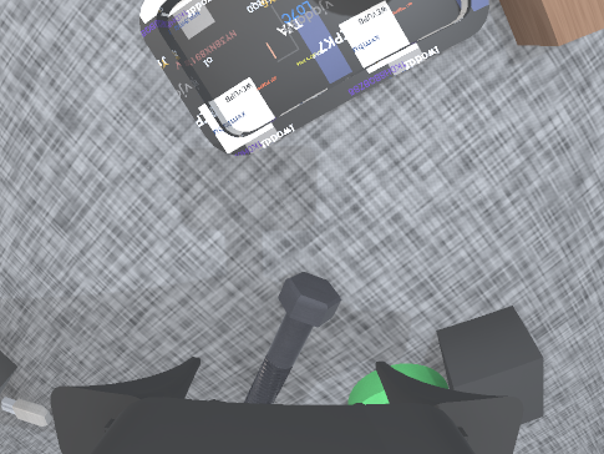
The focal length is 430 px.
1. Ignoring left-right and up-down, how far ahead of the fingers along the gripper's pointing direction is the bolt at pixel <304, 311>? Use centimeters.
3.3
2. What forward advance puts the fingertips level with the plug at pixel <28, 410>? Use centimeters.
10.6
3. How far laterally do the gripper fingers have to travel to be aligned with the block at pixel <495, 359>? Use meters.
right by 0.099
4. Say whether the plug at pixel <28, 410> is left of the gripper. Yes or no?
yes
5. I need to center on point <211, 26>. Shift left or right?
left
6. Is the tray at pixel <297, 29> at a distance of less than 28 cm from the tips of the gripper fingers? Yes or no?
yes
